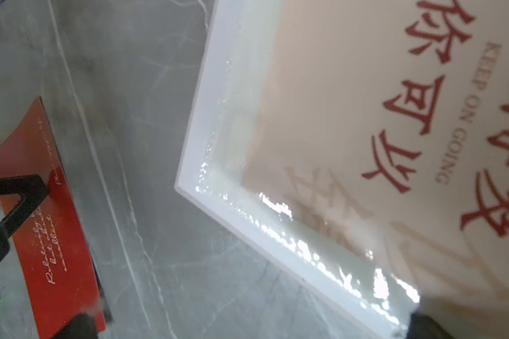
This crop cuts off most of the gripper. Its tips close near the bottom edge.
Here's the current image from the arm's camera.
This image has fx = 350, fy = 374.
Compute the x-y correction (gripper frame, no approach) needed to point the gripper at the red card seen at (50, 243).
left: 13.7 cm / down: 8.1 cm
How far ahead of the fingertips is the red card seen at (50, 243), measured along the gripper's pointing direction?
approx. 11.9 cm
